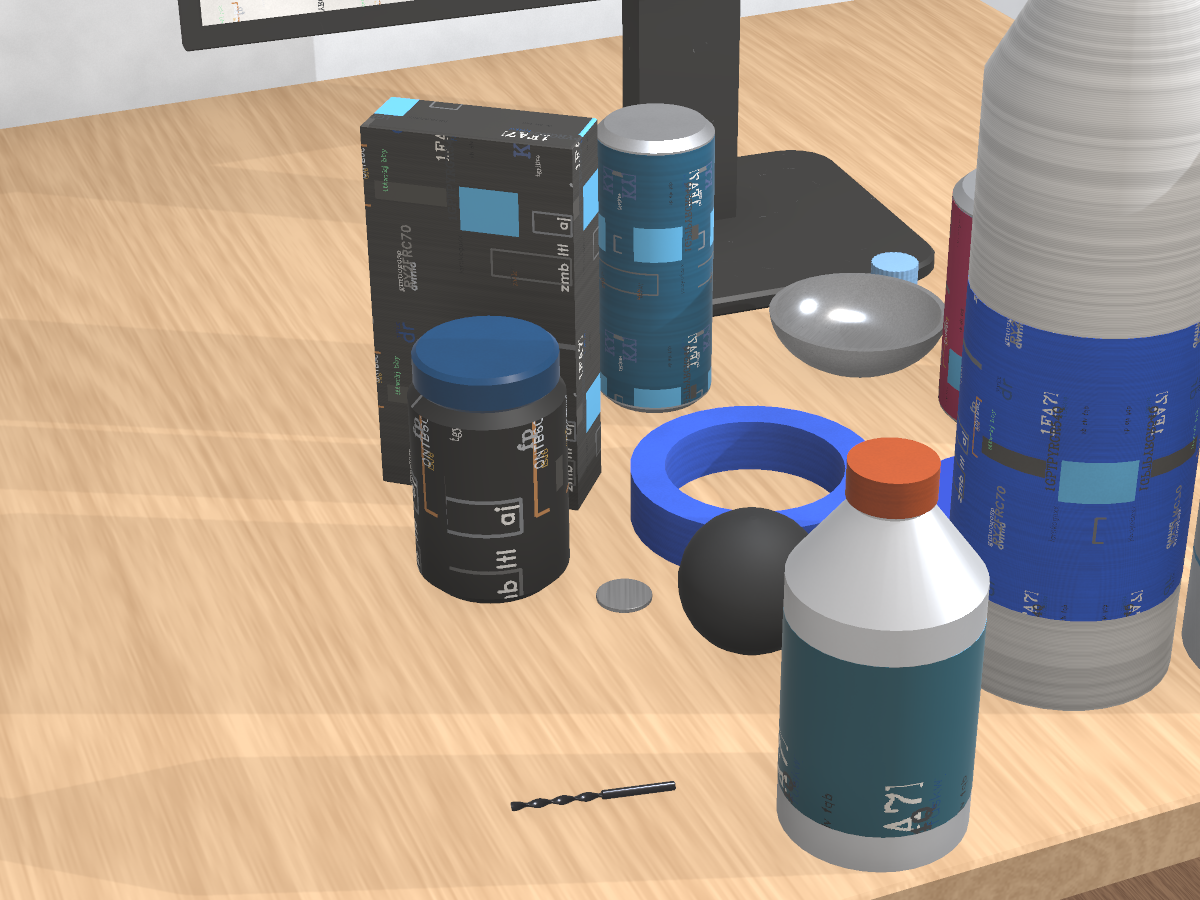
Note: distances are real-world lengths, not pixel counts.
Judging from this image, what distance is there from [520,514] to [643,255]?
0.557 feet

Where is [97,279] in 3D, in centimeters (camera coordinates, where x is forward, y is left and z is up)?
(119.1, 26.0, 8.8)

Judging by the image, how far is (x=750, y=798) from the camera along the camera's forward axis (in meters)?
0.812

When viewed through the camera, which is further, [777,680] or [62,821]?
[777,680]

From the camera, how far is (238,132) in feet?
4.484

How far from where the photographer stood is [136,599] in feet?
3.043

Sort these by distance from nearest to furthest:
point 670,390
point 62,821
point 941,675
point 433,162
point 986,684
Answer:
point 941,675
point 62,821
point 986,684
point 433,162
point 670,390

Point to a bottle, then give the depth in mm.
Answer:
[881,670], 736 mm

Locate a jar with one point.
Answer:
(489, 458)

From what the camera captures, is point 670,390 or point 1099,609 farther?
point 670,390

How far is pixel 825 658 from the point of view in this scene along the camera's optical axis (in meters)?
0.743

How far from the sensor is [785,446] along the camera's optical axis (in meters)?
1.004

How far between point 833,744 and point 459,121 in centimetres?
31.5

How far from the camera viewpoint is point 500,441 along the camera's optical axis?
879 mm

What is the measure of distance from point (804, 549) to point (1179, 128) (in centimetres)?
18.2

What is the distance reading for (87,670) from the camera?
88.4cm

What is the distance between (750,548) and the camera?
0.857 metres

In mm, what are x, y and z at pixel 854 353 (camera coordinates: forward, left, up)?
(1056, -117, 44)

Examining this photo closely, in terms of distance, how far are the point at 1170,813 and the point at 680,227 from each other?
1.135 feet
